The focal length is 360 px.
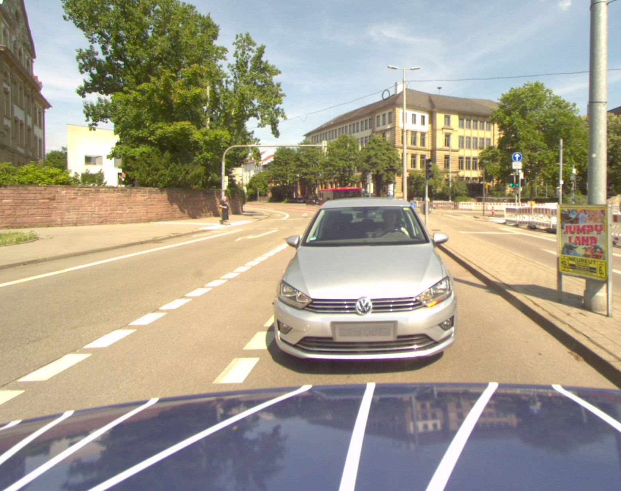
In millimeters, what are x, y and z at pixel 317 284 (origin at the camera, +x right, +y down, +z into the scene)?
(105, 354, 3485)

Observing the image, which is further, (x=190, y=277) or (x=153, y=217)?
(x=153, y=217)

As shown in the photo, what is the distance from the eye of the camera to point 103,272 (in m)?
10.1

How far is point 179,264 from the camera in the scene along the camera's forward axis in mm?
10766

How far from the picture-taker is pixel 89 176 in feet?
234

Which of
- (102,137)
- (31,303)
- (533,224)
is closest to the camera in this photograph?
(31,303)

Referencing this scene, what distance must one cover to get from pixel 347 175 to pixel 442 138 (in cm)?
2056

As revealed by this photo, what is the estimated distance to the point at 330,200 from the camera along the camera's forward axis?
5466 cm

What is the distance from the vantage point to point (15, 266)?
1092 cm

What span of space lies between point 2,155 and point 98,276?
1491 inches

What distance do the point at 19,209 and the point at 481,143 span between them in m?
74.0

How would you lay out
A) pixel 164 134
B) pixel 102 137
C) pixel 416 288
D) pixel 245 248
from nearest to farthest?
pixel 416 288 < pixel 245 248 < pixel 164 134 < pixel 102 137

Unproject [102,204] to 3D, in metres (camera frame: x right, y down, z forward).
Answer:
(-11.79, -2.59, 23.50)

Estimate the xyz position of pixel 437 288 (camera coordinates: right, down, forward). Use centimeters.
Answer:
(122, 40, 330)

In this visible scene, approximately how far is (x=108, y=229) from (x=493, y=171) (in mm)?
59091

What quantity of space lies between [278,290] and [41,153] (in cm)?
6872

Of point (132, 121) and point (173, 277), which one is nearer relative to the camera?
point (173, 277)

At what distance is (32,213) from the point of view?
21.1m

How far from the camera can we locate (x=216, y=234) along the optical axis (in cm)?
1915

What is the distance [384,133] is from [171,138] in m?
52.1

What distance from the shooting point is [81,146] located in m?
75.2

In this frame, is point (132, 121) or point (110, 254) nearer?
point (110, 254)

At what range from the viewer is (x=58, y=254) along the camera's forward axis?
12774mm
